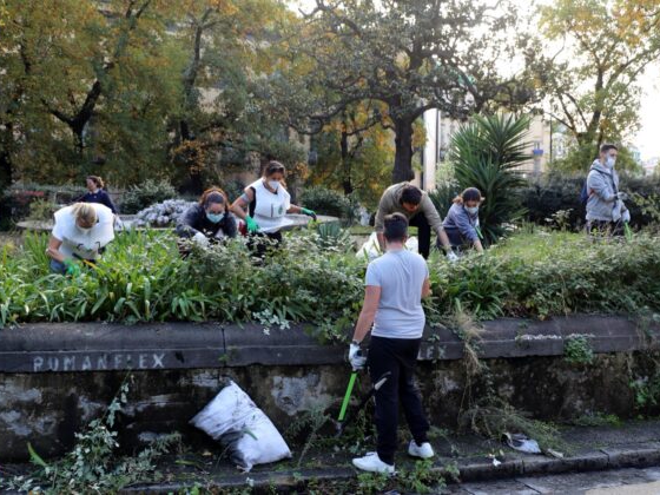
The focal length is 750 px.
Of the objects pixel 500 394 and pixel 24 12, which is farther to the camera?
pixel 24 12

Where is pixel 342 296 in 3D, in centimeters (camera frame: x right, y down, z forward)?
(10, 39, 591)

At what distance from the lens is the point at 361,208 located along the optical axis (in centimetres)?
2910

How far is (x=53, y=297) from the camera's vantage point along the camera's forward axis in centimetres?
551

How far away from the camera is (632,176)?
23.9 m

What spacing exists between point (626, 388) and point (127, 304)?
13.9ft

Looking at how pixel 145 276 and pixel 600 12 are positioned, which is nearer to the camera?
pixel 145 276

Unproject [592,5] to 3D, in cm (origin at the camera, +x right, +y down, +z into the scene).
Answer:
(1095, -1011, 3141)

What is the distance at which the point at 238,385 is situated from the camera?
17.8ft

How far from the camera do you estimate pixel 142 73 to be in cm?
2685

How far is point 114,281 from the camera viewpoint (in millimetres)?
5570

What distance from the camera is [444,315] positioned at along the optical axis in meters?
6.09

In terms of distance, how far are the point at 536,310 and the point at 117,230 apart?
476 centimetres

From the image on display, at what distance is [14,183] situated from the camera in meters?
25.2

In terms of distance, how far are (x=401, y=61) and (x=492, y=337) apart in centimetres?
2223

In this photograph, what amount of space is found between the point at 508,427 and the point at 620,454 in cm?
83

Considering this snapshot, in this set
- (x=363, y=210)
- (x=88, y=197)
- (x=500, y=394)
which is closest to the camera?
(x=500, y=394)

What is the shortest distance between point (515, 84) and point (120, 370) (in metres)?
19.9

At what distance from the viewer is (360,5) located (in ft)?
78.0

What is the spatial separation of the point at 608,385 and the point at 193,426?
139 inches

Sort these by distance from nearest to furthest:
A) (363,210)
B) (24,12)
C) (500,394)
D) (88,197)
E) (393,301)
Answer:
1. (393,301)
2. (500,394)
3. (88,197)
4. (24,12)
5. (363,210)

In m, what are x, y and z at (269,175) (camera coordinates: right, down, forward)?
(-0.63, -0.75, 7.72)

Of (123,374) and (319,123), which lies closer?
(123,374)
